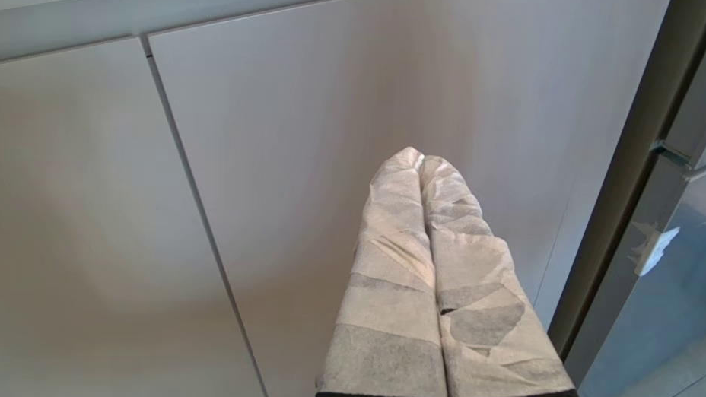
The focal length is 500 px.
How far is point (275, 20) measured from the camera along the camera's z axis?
363 mm

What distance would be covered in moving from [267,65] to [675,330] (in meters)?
1.132

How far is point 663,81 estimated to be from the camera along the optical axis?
60.1 centimetres

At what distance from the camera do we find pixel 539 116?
55.2 centimetres

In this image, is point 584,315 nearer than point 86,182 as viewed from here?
No

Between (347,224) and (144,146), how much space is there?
0.720 feet

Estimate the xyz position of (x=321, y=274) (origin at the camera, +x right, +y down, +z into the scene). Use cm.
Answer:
(-3.5, 8.5, 56.5)

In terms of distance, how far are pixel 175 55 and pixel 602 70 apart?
451 mm

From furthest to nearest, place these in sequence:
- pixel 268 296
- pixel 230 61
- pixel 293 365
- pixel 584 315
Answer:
pixel 584 315
pixel 293 365
pixel 268 296
pixel 230 61

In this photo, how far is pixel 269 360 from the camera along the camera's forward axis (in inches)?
24.95

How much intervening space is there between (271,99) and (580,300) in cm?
74.0

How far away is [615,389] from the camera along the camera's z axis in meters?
1.177

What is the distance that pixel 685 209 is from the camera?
67.2 centimetres

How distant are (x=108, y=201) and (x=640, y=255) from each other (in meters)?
0.712

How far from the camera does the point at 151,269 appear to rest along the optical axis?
0.460m

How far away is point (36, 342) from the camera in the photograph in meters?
0.460

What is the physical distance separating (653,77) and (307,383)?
0.610 meters

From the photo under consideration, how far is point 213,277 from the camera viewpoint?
498 mm

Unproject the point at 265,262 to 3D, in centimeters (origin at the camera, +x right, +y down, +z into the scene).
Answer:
(-8.9, 6.5, 51.6)

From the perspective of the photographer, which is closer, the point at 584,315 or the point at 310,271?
the point at 310,271

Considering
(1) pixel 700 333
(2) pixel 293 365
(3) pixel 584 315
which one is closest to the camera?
(2) pixel 293 365

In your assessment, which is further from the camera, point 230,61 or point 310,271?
point 310,271

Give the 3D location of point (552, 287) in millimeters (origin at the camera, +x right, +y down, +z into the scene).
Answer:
(344, 154, 853)
